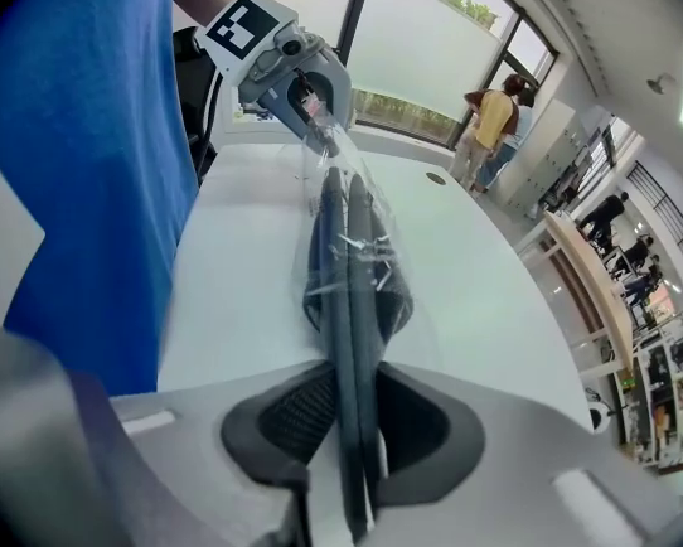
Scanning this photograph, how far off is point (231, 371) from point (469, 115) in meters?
3.207

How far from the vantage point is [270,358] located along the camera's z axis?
154mm

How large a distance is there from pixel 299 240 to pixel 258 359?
0.140 meters

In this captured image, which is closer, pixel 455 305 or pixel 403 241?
pixel 455 305

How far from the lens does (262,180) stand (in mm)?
281

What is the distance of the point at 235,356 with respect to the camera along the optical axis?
5.85 inches

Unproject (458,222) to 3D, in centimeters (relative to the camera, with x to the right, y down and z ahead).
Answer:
(23.3, -10.3, 33.2)

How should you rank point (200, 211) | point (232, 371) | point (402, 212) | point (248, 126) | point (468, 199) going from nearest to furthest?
point (232, 371)
point (200, 211)
point (402, 212)
point (468, 199)
point (248, 126)

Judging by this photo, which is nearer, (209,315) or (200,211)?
(209,315)

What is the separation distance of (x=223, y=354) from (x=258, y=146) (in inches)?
15.74

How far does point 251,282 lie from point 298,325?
0.218 ft

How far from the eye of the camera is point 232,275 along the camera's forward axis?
0.188 meters

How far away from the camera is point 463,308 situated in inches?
8.72

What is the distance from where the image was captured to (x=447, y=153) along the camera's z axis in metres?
2.030

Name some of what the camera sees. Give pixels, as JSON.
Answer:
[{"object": "dark footwear", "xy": [353, 275]}]

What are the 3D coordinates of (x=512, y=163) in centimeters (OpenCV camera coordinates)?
(253.0, -165.8, 193.6)

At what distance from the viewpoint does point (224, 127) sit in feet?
4.597

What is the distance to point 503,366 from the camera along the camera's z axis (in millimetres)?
184
